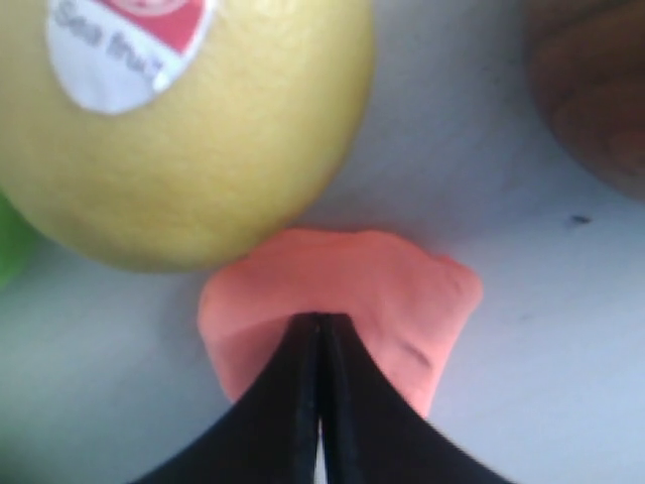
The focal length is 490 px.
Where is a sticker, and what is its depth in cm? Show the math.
Pixel: (119, 52)
Opposite edges: (50, 57), (195, 57)
Size in pixels = 195 − 50 = 145 px
Physical size ≈ 1.4 cm
Depth = focal length × physical size ÷ size in pixels = 490 × 1.4 ÷ 145 = 4.7 cm
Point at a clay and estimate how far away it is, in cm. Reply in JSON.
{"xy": [408, 297], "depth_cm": 11.7}
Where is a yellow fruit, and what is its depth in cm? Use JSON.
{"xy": [173, 184], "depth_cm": 5.9}
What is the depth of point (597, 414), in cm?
13.9
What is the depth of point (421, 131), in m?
0.11
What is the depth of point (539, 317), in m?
0.13
